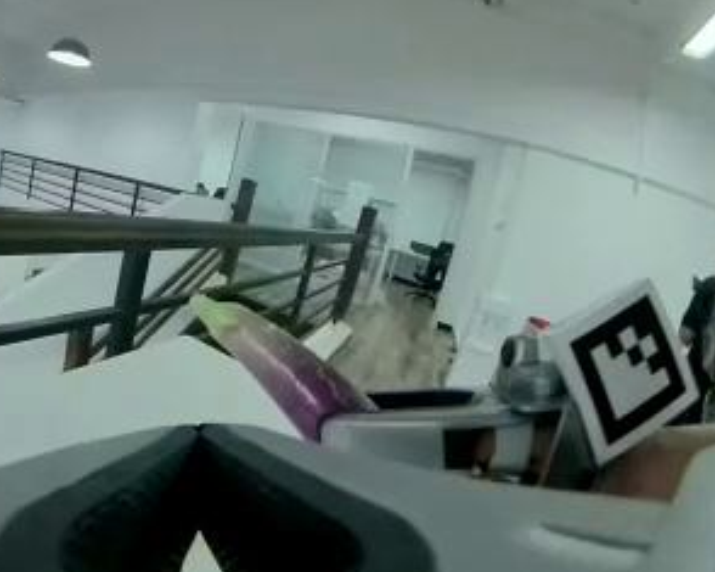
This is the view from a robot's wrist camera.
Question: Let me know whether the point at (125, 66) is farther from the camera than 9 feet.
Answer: Yes

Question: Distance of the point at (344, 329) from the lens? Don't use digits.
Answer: Thirteen feet

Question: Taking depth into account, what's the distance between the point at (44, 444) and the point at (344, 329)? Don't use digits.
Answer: Twelve feet

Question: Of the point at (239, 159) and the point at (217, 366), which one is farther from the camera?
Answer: The point at (239, 159)

